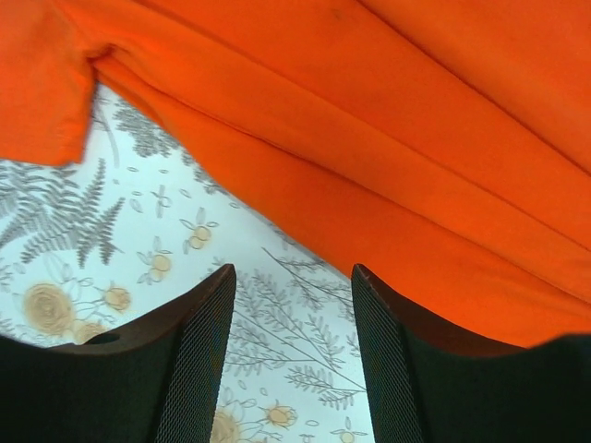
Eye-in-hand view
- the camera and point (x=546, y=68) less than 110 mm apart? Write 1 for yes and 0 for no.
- 0
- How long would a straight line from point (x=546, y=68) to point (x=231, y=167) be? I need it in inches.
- 6.9 in
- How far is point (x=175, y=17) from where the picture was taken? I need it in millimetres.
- 206 mm
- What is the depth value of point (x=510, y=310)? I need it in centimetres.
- 20.6 cm
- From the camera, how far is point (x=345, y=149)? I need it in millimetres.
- 203 mm
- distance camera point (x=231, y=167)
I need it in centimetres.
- 21.0 cm
